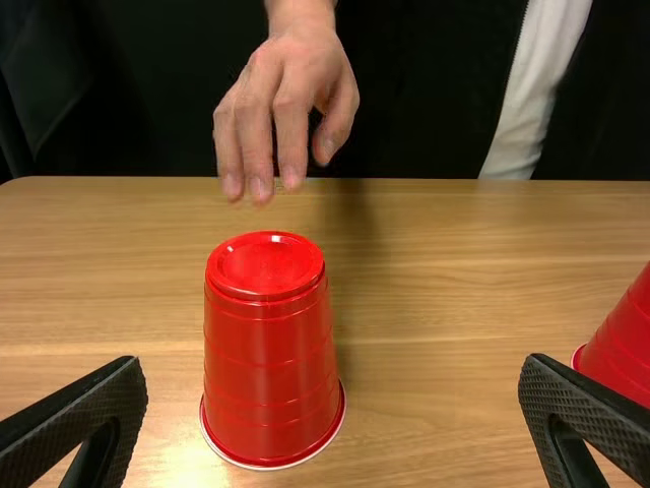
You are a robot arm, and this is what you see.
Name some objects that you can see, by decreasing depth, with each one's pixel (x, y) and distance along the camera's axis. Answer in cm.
red plastic cup: [616, 357]; 25.8 cm
red plastic cup: [273, 398]; 20.3 cm

